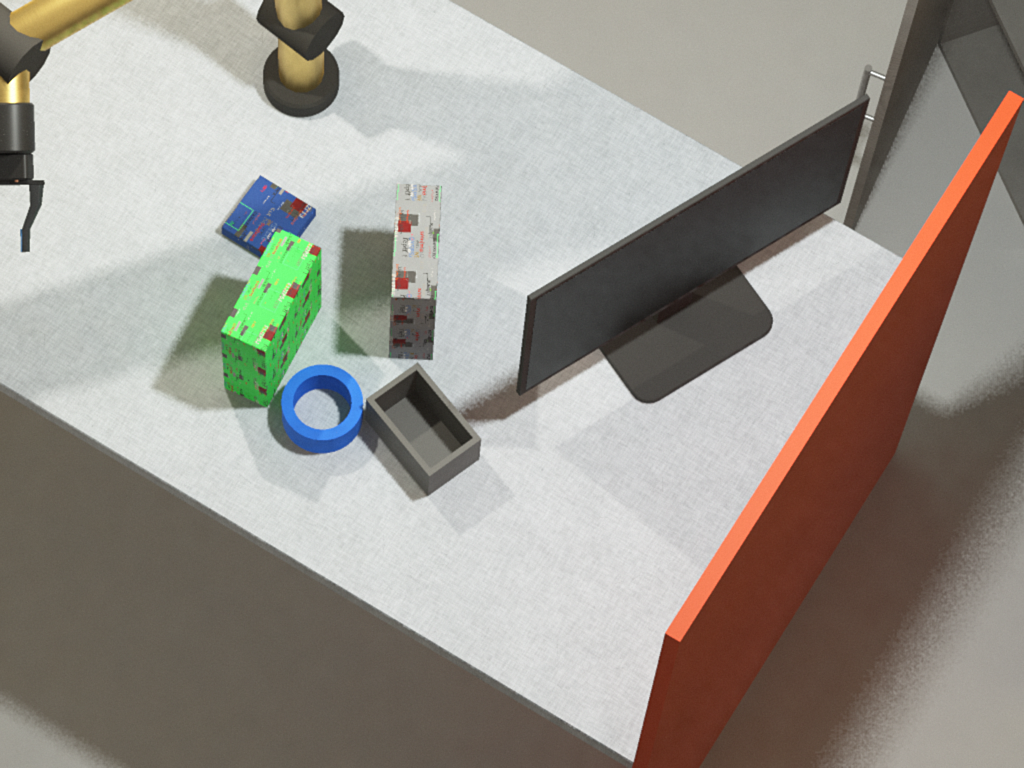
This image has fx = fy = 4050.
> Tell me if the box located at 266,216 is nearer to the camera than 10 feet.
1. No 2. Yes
1
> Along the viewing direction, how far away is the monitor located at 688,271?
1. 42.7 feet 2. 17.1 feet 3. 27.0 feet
2
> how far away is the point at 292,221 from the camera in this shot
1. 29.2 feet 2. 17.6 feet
2
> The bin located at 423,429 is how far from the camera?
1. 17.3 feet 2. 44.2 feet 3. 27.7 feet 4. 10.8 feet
1
